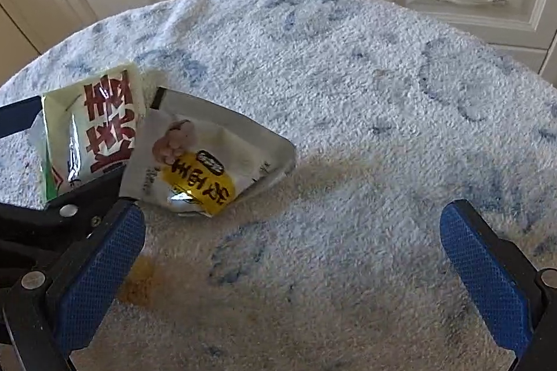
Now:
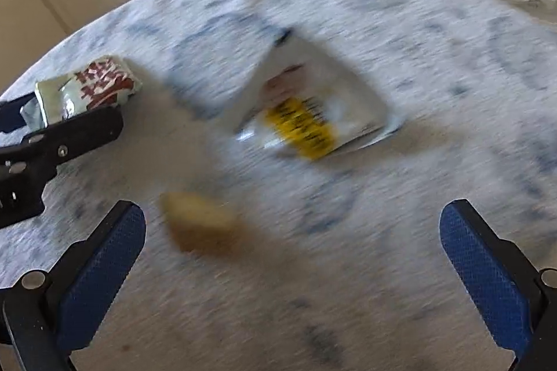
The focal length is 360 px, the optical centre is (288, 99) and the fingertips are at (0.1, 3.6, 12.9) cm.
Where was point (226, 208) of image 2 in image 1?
[143, 257]
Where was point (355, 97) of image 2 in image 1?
[246, 146]
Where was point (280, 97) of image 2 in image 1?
[173, 154]
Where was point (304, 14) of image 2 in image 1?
[227, 47]
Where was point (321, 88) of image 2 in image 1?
[212, 141]
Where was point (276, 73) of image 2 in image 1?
[162, 132]
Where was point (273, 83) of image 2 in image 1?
[163, 142]
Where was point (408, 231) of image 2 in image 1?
[316, 285]
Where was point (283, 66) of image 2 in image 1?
[167, 125]
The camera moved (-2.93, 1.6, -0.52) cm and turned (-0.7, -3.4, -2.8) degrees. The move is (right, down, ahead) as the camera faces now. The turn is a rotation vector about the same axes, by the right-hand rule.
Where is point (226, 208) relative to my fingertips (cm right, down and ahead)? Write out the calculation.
In image 1: (143, 257)
Lens distortion: too large to triangulate
Depth ≈ 13.9 cm
Right of the camera ≈ -2.5 cm
Down from the camera ≈ 4.4 cm
Offset = (right, down, depth) - fingertips = (-2.5, 4.4, 13.9) - (0.1, 3.6, 12.9) = (-2.6, 0.8, 1.0) cm
Between the fingers? maybe
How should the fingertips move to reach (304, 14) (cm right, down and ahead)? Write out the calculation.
In image 1: (227, 47)
Lens distortion: small
With the camera's turn undone = (227, 47) rotated by (0.7, 3.4, 2.8) degrees = (251, 41)
Shift in x = 251 - 304 = -53 px
Pixels from centre = 251 - 288 = -37 px
Depth = (focal length × move right - pixels from centre × move ahead) / shift = (360 × (-2.93) - (-37) × (-0.52)) / (-53) = (-1054.8 - 19.24) / (-53) = -1074.04 / (-53) = 20.3 cm
Right of the camera = (x - centre x) × depth / focal length = (304 - 288) × 20.3 / 360 = 0.9 cm
Down from the camera = (y - centre y) × depth / focal length = (14 - 99) × 20.3 / 360 = -4.8 cm
Offset = (right, down, depth) - fingertips = (0.9, -4.8, 20.3) - (0.1, 3.6, 12.9) = (0.8, -8.4, 7.4) cm
Between the fingers? no
